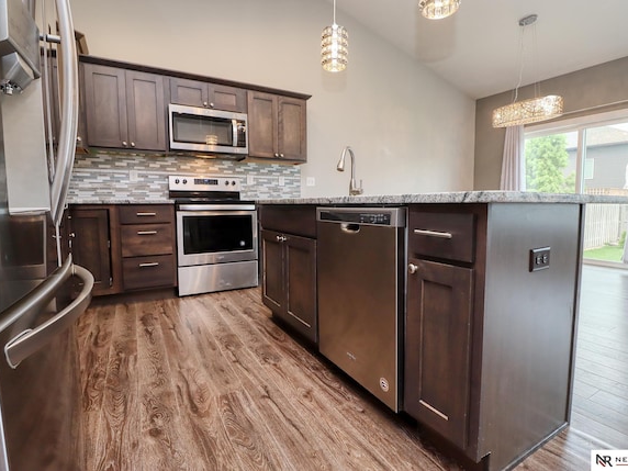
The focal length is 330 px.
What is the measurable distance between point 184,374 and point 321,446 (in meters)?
0.85

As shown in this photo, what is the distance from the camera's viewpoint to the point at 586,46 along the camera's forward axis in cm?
397

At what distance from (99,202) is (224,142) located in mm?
1239

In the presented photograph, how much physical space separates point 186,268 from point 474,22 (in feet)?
14.3

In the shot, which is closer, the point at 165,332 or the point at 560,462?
the point at 560,462

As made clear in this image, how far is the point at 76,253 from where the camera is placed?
2.72m

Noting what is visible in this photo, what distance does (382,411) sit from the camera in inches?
54.8

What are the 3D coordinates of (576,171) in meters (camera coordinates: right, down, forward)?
(3.82, -0.93, 4.71)

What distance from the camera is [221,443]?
1.23 meters

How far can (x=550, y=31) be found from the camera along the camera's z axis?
384 cm

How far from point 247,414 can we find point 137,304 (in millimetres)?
2012

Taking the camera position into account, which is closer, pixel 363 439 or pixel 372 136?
pixel 363 439

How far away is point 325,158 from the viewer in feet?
14.1

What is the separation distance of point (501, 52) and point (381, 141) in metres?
1.93

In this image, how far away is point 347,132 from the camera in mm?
4428

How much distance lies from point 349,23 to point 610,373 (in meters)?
4.55

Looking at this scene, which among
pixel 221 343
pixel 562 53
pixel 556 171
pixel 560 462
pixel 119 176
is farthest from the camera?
pixel 556 171

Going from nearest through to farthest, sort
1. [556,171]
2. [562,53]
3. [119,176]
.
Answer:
[119,176] → [562,53] → [556,171]

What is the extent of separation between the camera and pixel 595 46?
396 cm

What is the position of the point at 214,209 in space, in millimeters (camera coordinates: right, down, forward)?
(-936, -250, 3139)

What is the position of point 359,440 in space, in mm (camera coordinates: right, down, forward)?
(170, 762, 1223)

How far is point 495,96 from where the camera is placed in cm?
547

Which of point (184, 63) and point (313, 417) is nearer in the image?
point (313, 417)
